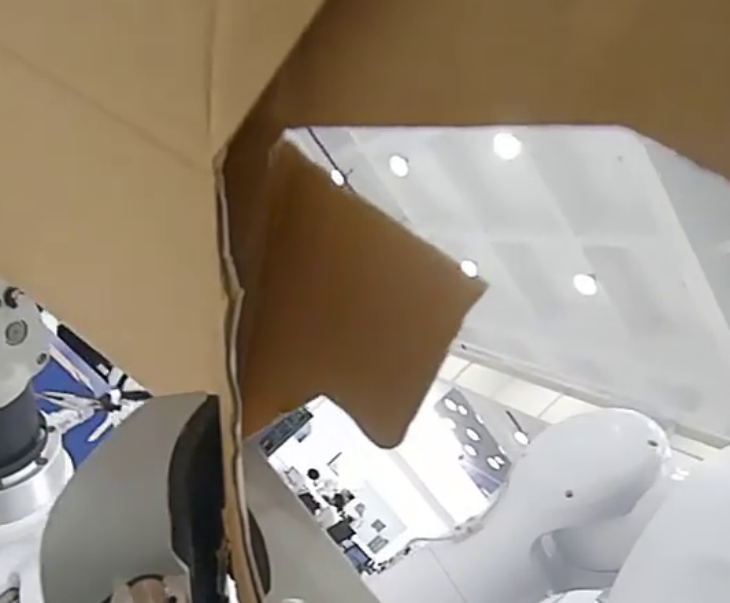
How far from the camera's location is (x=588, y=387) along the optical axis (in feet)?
23.052

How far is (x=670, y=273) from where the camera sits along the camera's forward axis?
5958 mm

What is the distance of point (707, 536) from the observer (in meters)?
0.376

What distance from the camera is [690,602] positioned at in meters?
0.358

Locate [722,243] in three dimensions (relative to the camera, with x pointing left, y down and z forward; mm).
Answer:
(-2719, -405, 5849)

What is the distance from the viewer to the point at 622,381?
267.82 inches

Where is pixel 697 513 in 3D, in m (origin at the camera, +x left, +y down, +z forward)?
(-0.190, 0.120, 0.397)

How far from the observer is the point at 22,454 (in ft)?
0.913

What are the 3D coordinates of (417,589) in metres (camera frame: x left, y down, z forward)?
(-0.045, 0.219, 0.492)

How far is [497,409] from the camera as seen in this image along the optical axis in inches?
282.62

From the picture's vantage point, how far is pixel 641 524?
0.504m

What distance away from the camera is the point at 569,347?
6.944 meters
